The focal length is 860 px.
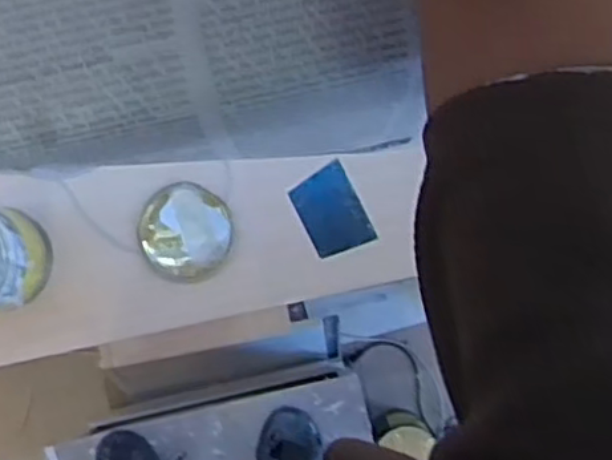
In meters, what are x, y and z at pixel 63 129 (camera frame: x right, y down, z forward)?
(-0.080, -0.033, 0.281)

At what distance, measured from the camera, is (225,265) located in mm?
1325

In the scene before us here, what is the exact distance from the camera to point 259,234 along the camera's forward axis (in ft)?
4.244

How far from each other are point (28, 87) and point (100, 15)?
0.033 m

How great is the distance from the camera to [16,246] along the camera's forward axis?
117.8 cm

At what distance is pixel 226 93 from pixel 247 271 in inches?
40.92

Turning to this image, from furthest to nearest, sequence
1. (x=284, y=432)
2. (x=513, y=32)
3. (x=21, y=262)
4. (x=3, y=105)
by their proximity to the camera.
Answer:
1. (x=284, y=432)
2. (x=21, y=262)
3. (x=3, y=105)
4. (x=513, y=32)

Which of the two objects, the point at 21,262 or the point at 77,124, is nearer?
the point at 77,124

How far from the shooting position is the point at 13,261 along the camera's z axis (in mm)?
1175

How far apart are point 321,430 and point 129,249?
0.484m

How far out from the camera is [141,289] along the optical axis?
4.436 ft

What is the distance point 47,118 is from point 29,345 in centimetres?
119.9

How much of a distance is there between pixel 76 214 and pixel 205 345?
0.385 m

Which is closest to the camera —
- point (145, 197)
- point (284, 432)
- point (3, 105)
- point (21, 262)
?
point (3, 105)

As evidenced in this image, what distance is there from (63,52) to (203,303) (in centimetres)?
108.3

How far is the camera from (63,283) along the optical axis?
137.2cm

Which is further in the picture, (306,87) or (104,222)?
(104,222)

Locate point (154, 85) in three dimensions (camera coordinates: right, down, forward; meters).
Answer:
(-0.049, -0.047, 0.278)

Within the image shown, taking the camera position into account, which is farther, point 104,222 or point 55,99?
point 104,222

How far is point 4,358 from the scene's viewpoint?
1399 mm

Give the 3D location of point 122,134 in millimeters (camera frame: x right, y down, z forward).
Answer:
(-62, -32, 289)

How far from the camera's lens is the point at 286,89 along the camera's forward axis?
0.937 ft

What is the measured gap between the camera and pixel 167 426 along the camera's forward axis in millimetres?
1499
